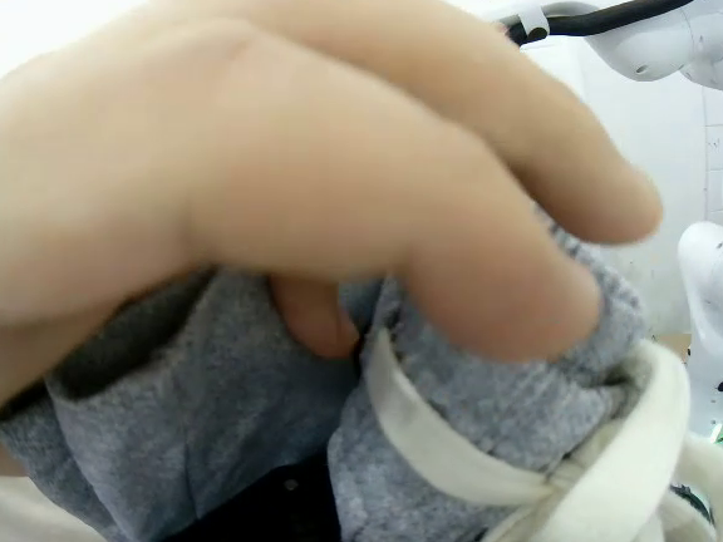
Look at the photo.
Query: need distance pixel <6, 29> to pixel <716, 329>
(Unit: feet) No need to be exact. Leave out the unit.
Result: 8
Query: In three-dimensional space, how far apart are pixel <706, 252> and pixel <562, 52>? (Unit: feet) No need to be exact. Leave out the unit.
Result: 4
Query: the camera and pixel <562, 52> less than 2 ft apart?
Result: No.
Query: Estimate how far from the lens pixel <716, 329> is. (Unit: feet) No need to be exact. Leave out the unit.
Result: 2
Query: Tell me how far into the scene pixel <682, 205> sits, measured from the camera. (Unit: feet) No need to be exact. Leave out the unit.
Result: 5
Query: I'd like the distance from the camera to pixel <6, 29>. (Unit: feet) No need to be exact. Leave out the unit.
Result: 5
